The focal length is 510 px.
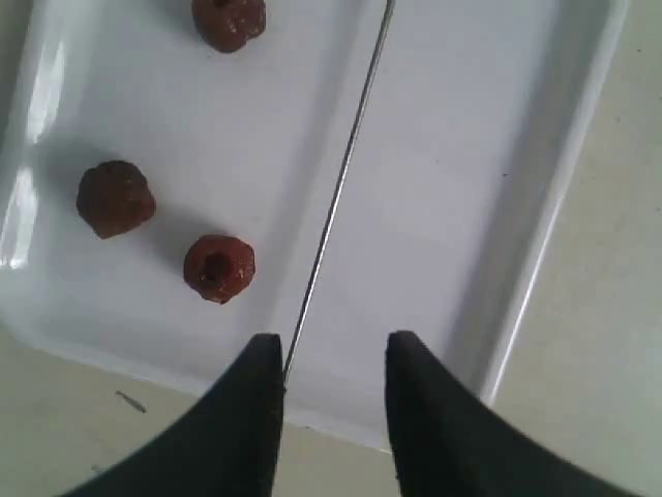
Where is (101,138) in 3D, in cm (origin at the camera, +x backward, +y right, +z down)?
(-18.7, -8.3, -3.3)

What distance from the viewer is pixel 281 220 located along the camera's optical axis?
18.8 cm

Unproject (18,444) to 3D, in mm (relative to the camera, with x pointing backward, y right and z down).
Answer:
(-202, -122, 85)

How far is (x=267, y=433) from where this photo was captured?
9.8 centimetres

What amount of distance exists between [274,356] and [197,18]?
0.381 ft

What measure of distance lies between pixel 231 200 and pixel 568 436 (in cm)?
15.5

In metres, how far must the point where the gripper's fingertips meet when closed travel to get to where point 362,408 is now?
0.081

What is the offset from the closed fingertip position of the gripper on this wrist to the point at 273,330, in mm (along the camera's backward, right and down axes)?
(-72, -23, 5)

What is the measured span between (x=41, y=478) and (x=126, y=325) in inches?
2.89

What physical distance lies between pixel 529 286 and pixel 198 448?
0.141m

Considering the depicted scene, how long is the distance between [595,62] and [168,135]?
0.494ft

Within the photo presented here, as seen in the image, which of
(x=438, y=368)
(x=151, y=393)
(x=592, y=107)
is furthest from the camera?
(x=151, y=393)

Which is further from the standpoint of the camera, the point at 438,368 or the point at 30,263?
the point at 30,263

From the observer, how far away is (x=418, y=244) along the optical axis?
0.187m

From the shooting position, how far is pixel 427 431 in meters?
0.081

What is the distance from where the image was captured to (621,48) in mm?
181

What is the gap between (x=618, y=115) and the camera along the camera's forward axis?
0.183 metres

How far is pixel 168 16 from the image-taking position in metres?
0.182

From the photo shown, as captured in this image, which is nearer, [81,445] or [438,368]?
[438,368]

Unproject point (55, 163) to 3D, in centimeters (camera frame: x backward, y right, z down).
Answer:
(-18.7, -10.0, -2.4)

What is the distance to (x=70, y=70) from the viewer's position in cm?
18.4

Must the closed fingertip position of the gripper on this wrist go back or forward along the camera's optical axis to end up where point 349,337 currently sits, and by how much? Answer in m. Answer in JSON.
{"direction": "forward", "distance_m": 0.072}

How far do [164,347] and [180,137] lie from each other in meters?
0.079

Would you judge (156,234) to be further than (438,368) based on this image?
Yes

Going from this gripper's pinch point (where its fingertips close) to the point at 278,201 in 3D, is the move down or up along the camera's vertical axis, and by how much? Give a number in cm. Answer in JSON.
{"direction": "up", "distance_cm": 4.4}

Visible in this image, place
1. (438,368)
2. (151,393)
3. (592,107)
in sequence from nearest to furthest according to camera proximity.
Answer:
(438,368)
(592,107)
(151,393)

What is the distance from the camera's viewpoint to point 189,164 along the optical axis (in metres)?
0.186
